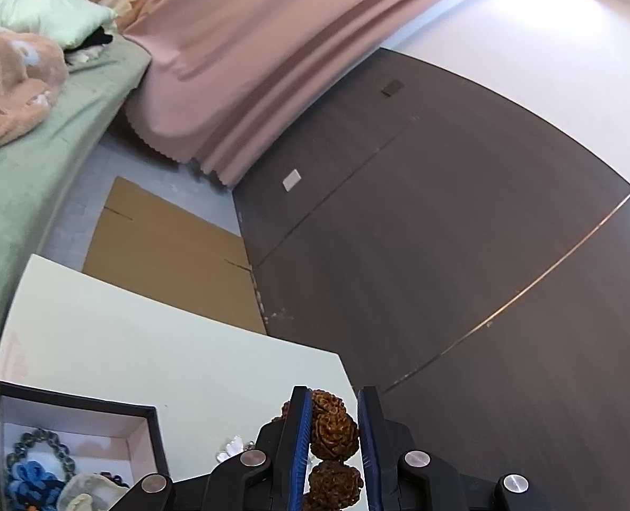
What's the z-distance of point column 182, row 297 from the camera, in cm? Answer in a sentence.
I'd estimate 97.6 cm.

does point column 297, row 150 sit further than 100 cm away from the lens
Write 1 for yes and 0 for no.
1

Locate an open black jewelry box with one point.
column 80, row 419

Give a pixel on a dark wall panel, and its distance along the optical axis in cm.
column 489, row 260, 73.2 cm

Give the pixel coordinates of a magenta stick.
No magenta stick in view, so I can't say.

